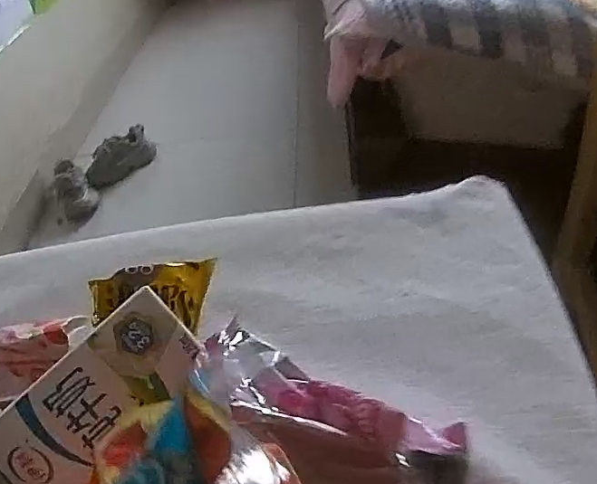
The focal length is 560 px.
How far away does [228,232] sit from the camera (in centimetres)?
37.0

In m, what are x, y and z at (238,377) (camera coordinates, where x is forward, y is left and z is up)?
(0.251, 0.027, -0.063)

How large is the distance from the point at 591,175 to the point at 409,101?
0.721ft

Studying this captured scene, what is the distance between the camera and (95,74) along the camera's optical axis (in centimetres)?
156.2

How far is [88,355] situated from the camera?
232mm

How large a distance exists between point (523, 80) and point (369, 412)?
0.48m

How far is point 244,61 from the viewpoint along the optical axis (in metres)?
1.68

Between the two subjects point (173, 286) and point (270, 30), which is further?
point (270, 30)

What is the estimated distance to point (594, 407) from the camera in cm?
25.0

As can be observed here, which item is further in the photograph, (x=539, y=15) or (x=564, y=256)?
(x=564, y=256)

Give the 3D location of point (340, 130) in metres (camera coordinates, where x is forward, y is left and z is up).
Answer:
(1.298, -0.104, 0.263)

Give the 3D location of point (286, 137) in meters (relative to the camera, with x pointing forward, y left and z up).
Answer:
(1.302, 0.021, 0.246)

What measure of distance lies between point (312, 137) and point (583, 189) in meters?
0.78

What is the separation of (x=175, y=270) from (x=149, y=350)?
0.07 metres

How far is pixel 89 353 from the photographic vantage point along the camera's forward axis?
0.764 ft

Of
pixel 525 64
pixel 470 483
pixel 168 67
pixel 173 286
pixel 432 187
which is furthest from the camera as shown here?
pixel 168 67

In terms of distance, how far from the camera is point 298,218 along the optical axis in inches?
14.73

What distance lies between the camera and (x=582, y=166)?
582mm

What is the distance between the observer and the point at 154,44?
193.3 centimetres

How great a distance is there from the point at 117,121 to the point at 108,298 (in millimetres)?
1326

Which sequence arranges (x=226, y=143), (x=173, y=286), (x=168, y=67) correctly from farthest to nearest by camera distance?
(x=168, y=67), (x=226, y=143), (x=173, y=286)

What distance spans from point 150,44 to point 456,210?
1833 mm

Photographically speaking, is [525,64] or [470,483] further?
[525,64]
